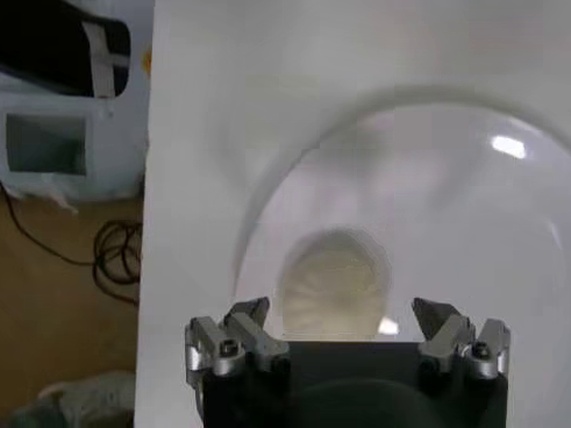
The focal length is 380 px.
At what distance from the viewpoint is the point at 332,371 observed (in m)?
0.15

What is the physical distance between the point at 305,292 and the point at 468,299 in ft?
0.45

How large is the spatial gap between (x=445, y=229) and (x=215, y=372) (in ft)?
0.76

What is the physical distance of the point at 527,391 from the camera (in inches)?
11.77

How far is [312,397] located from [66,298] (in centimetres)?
111.6

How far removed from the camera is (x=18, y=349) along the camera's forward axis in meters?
1.07

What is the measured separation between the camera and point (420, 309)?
0.21 meters

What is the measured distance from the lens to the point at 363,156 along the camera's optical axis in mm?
302

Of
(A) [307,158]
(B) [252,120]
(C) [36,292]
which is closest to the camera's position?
(A) [307,158]

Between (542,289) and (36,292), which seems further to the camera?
(36,292)

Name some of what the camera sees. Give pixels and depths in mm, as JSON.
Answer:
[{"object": "plate", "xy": [471, 208], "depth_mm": 304}, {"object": "baozi", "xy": [334, 285], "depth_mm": 311}]

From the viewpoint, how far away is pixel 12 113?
0.87 meters

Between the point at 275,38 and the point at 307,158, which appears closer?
the point at 307,158

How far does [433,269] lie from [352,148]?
0.396 feet

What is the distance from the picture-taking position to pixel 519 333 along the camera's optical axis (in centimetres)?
30.1

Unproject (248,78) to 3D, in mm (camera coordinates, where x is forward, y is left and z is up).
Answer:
(325, 30, 114)

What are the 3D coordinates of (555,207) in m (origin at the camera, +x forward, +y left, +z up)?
(0.294, -0.225, 0.005)

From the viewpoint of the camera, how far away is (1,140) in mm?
879
